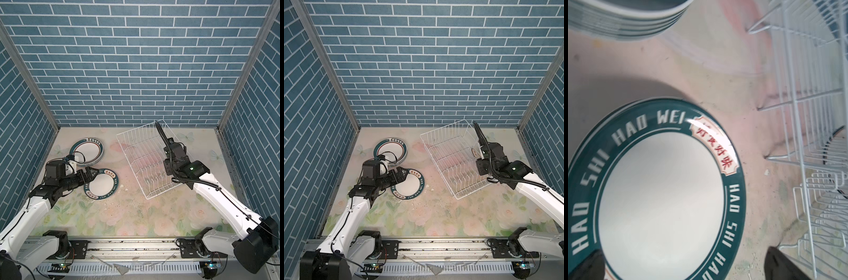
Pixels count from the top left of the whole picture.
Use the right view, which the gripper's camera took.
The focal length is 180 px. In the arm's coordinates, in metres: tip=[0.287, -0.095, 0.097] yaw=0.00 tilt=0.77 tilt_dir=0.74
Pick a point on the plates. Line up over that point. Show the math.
Plates: pixel (664, 185)
Where the gripper would land: (630, 216)
Offset right in the picture ≈ 0.035 m
Offset up in the picture ≈ 0.023 m
Picture right, in the arm's axes = (cos(yaw), sin(yaw)) = (cos(0.00), sin(0.00)) = (1.000, 0.000)
Picture up, in the arm's axes = (-sin(yaw), cos(yaw)) = (0.000, 1.000)
Move = offset right · picture right + offset up · picture up = 0.035 · (1.000, 0.000) + 0.023 · (0.000, 1.000) = (0.035, 0.023) m
Goal = tip + move = (0.287, -0.095) + (0.035, 0.023) = (0.322, -0.072) m
Distance to move = √(0.035² + 0.023²) = 0.042 m
Lined up before the move (within 0.02 m)? 0.042 ≥ 0.02, so no
